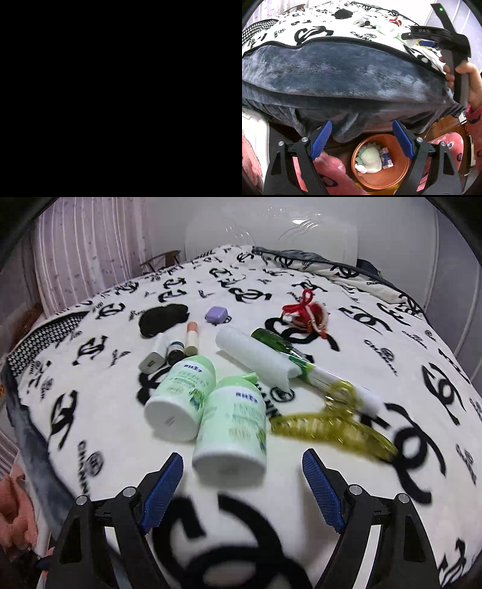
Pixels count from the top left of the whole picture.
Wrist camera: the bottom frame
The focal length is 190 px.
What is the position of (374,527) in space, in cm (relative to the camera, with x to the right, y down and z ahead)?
(9.4, 8.5, 8.4)

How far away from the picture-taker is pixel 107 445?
0.137 m

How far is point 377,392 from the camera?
0.165 metres

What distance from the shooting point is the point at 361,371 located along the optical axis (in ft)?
0.618

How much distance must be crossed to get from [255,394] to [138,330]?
0.309m

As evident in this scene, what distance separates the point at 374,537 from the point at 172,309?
0.395m

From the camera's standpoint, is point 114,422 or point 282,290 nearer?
point 114,422

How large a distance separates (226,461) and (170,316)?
283 millimetres

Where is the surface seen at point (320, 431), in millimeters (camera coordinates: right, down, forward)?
(63, 20, 141)

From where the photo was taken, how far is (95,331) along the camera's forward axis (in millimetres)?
322

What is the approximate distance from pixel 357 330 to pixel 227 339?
0.217 m

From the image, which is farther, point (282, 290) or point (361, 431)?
point (282, 290)

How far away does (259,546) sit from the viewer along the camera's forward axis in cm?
9.2

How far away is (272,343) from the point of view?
7.80 inches

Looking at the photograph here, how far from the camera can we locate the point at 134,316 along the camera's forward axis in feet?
1.167

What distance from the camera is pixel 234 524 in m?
0.103

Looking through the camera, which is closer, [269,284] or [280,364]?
[280,364]
